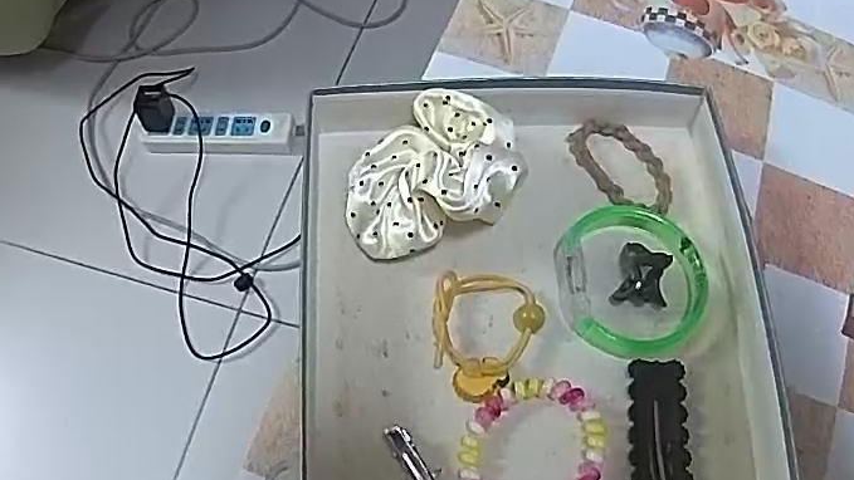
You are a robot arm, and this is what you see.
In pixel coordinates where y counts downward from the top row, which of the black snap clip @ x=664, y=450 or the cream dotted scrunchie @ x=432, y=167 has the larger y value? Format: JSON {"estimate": "the black snap clip"}
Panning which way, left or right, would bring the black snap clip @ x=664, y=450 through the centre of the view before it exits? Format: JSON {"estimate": "right"}
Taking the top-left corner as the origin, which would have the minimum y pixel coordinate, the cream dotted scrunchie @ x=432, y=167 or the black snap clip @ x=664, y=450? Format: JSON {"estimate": "the cream dotted scrunchie"}
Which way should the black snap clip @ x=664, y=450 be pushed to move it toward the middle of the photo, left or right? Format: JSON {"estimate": "left"}
